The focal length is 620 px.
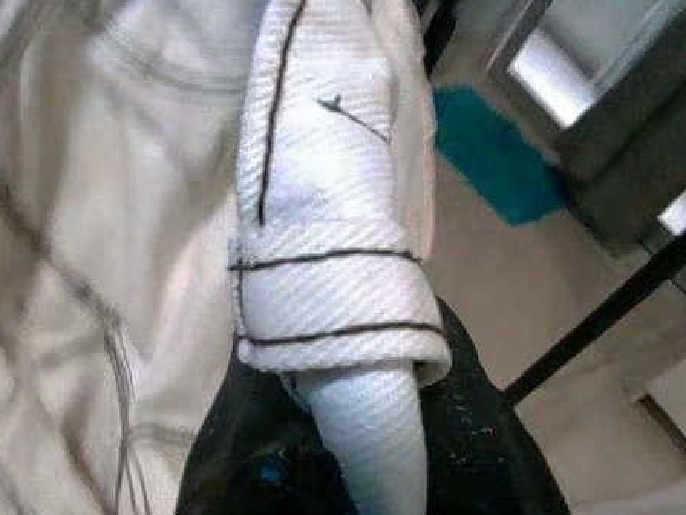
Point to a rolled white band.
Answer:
(339,296)

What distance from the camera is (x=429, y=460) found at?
6.2 cm

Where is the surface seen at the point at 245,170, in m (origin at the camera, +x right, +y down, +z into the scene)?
(-0.010, -0.009, 0.064)

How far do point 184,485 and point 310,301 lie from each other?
0.03 metres

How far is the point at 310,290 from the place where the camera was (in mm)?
59

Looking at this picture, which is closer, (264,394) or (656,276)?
(264,394)

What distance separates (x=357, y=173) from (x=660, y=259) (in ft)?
2.07

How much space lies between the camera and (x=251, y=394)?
6.6cm

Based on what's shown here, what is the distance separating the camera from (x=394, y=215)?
2.53 inches

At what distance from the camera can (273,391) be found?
0.212 feet

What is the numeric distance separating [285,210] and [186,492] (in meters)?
0.03

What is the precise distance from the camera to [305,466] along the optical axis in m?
0.06

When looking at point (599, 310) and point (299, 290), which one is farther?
point (599, 310)

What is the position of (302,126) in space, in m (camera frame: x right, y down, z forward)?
(-0.004, -0.013, 0.063)

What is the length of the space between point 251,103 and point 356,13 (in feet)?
0.06

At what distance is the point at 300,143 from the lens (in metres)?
0.06

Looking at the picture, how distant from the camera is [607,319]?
0.68m
